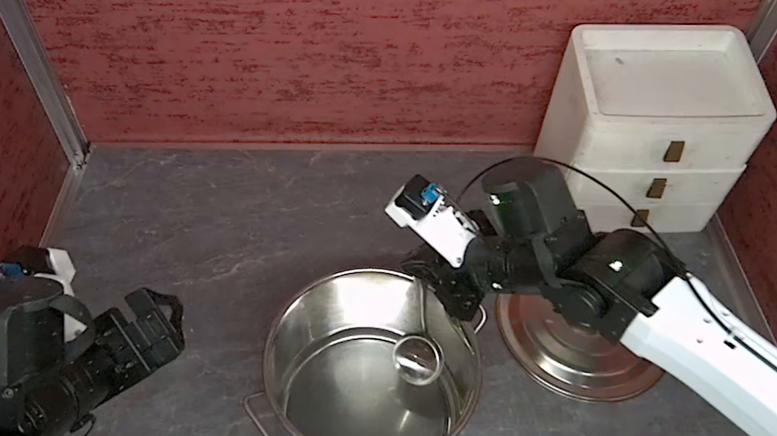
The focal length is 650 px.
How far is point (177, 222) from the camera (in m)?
1.12
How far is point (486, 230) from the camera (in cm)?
67.3
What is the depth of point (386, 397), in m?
0.95
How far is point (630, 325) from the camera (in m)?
0.50
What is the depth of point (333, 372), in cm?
92.7
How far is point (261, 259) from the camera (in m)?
1.07
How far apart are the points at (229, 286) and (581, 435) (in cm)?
57.3
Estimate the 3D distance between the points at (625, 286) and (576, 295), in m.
0.04
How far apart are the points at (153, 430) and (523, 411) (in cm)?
51.5
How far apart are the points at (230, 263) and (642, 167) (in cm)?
67.0
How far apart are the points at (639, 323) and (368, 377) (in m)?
0.51
